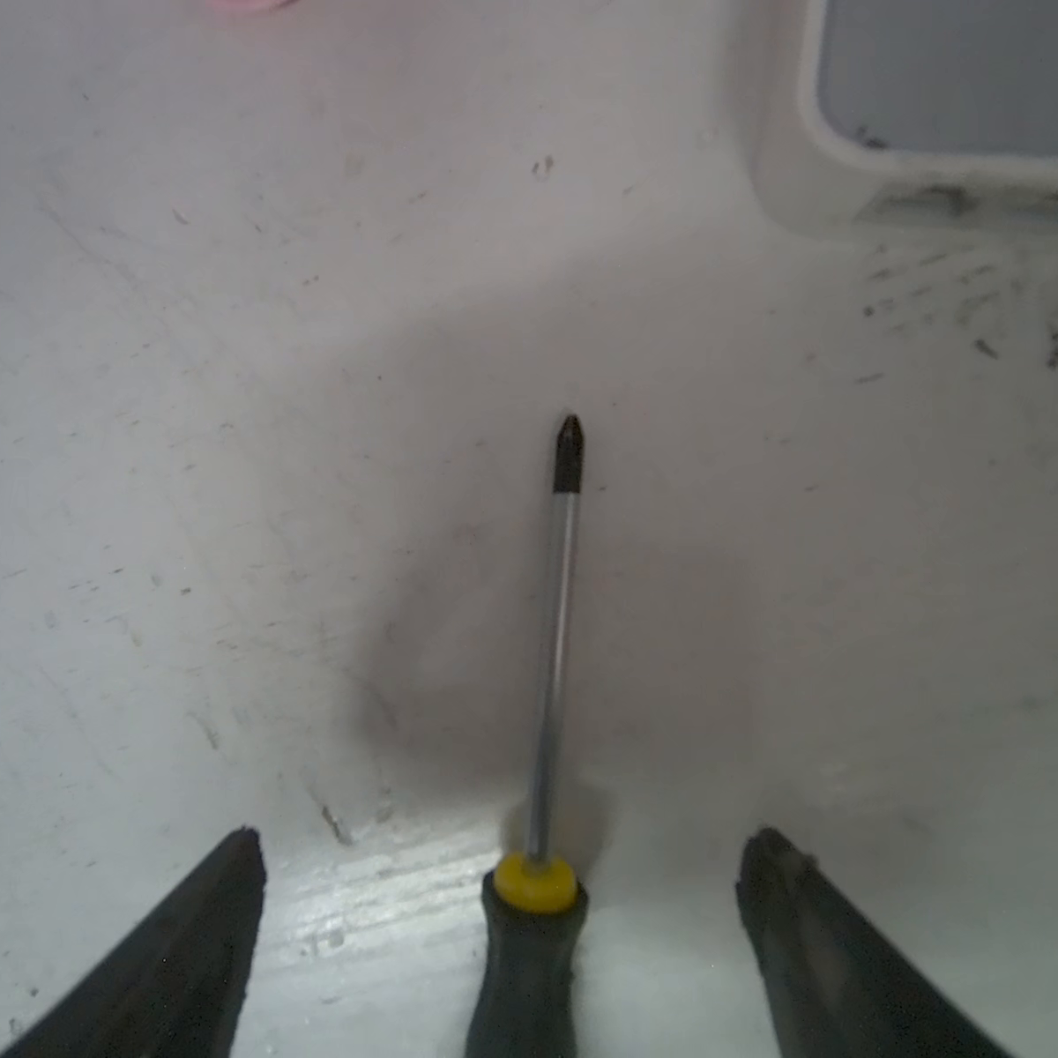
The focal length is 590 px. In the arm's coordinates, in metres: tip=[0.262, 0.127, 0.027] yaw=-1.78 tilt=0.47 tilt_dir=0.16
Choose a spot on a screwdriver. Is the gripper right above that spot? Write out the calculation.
Screwdriver: at (535, 894)
Going straight down, the gripper lands at: (515, 807)
Gap right in the image: about 0.005 m
Gap up in the image: about -0.009 m
Image right, in the arm's axes = (cos(yaw), sin(yaw)) = (cos(-1.78), sin(-1.78)) = (-0.208, -0.978)
Image up, in the arm's axes = (-sin(yaw), cos(yaw)) = (0.978, -0.208)
Move = gap right * image right + gap up * image up = 0.005 * (-0.208, -0.978) + (-0.009) * (0.978, -0.208) = (-0.010, -0.003) m
Target = tip + move = (0.262, 0.127) + (-0.010, -0.003) = (0.252, 0.124) m
Length of the move = sqrt((-0.010)^2 + (-0.003)^2) = 0.010 m
Lined up (within 0.02 m)? 0.010 < 0.02, so yes
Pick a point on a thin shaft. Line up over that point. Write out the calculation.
Thin shaft: at (570, 443)
Going straight down, the gripper lands at: (515, 807)
Gap right in the image: about 0.010 m
Gap up in the image: about 0.062 m
Image right, in the arm's axes = (cos(yaw), sin(yaw)) = (cos(-1.78), sin(-1.78)) = (-0.208, -0.978)
Image up, in the arm's axes = (-sin(yaw), cos(yaw)) = (0.978, -0.208)
Move = gap right * image right + gap up * image up = 0.010 * (-0.208, -0.978) + 0.062 * (0.978, -0.208) = (0.059, -0.023) m
Target = tip + move = (0.262, 0.127) + (0.059, -0.023) = (0.321, 0.104) m
Length of the move = sqrt(0.059^2 + (-0.023)^2) = 0.063 m
Already lined up (within 0.02 m)? 0.063 >= 0.02, so no
